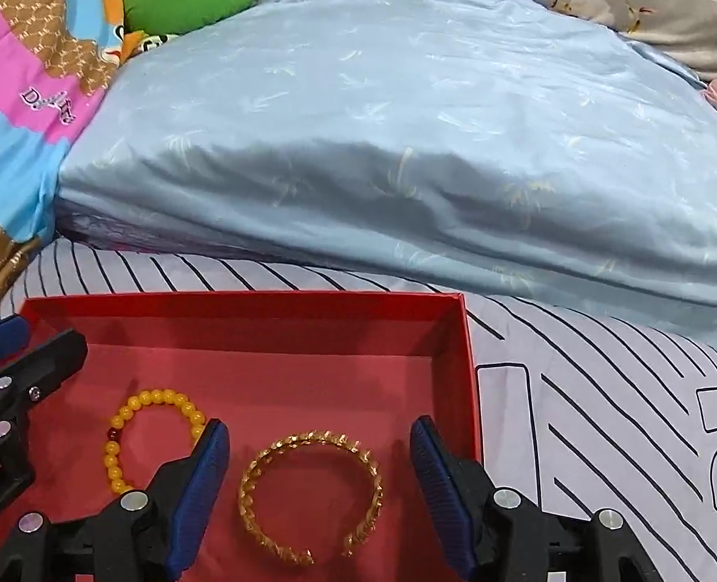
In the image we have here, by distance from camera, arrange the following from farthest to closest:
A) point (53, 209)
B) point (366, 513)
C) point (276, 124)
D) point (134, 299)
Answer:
point (53, 209)
point (276, 124)
point (134, 299)
point (366, 513)

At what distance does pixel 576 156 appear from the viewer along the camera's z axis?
0.782 feet

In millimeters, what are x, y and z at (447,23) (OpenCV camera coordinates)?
(156, -438, 488)

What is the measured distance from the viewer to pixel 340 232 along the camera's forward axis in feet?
0.96

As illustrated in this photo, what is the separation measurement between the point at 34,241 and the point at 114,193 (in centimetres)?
11.7

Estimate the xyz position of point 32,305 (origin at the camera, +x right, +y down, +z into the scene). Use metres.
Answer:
(-0.189, 0.002, 0.159)

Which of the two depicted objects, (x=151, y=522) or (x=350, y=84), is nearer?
(x=151, y=522)

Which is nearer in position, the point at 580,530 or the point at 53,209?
the point at 580,530

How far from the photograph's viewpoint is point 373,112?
0.27 metres

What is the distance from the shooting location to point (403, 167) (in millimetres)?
242

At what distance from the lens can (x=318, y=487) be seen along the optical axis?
0.466 ft

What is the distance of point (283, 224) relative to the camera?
296mm

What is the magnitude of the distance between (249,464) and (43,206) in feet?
1.16

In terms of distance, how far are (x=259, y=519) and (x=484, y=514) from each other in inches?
4.25

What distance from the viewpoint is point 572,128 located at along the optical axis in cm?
26.7

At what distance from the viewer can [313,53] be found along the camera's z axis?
38.0cm

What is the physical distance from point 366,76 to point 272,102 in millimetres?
95

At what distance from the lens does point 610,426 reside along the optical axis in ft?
0.49

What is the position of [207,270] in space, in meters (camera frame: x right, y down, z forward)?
(-0.094, -0.014, 0.224)

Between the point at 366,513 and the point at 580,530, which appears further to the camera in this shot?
the point at 366,513

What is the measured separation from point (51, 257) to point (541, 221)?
399 mm

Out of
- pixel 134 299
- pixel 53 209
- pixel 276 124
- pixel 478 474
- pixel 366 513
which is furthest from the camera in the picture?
pixel 53 209

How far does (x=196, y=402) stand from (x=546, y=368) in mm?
177
